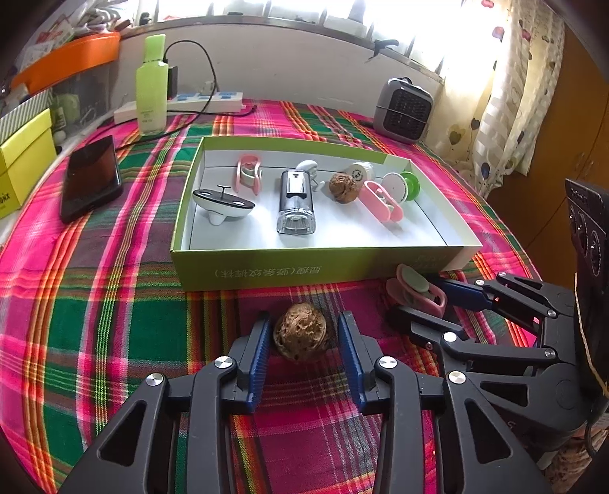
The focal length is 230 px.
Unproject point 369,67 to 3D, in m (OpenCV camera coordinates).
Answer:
(0.182, -0.531, 0.470)

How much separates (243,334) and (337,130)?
380 millimetres

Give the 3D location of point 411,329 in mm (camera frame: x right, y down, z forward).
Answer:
(62, 41, 122)

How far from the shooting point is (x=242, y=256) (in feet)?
0.368

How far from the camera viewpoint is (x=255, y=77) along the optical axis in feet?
1.470

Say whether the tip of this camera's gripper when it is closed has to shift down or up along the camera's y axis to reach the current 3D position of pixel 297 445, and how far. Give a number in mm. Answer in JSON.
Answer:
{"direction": "down", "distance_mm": 57}

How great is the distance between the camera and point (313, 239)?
176mm

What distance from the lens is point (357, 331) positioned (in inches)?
3.88

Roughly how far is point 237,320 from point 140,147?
0.271 meters

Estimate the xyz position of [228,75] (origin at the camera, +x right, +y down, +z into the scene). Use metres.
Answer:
(-0.186, -0.450, 0.424)

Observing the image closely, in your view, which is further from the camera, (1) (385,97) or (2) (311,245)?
(1) (385,97)

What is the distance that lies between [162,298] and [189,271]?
0.032 m

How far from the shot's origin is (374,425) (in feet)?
0.328

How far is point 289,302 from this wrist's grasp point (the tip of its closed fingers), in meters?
0.015

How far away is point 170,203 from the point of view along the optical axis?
171mm

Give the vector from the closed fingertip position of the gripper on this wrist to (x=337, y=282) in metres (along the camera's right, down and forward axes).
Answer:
(0.022, -0.019, 0.023)

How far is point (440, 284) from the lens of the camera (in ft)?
0.495

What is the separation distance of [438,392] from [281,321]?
3.03 inches

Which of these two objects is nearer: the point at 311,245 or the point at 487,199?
the point at 311,245

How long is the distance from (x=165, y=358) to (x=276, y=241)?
10.8 cm

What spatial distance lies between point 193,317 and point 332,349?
8.1cm

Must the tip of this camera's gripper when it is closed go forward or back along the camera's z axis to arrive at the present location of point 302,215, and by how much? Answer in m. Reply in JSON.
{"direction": "forward", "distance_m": 0.030}

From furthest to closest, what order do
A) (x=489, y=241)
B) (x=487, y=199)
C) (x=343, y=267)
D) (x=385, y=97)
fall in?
(x=487, y=199)
(x=385, y=97)
(x=489, y=241)
(x=343, y=267)

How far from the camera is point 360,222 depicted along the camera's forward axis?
0.666ft

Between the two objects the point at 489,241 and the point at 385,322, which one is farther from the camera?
the point at 489,241

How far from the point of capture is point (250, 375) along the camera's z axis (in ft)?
0.241

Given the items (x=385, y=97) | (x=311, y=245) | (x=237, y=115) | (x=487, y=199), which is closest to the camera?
(x=311, y=245)
